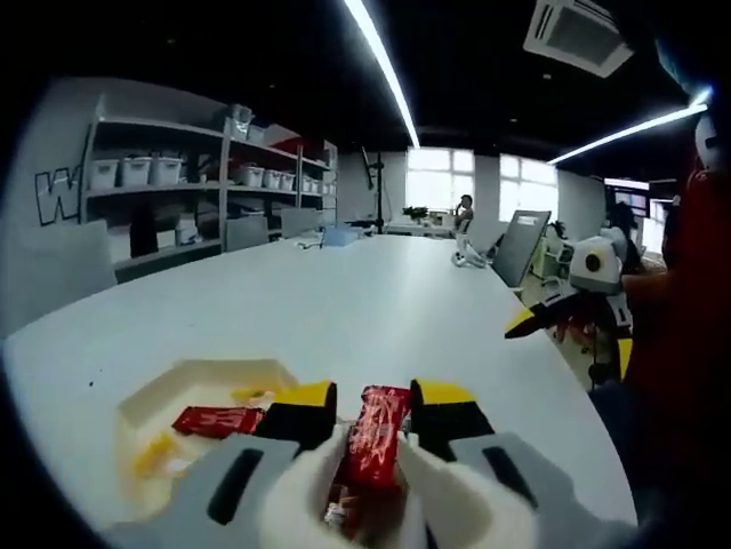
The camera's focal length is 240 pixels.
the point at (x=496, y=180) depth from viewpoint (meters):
4.91
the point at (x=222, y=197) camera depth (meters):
1.97
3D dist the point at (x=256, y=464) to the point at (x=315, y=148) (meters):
5.21
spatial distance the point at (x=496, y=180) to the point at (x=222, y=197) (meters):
5.60
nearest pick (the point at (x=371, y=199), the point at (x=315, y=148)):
point at (x=315, y=148)
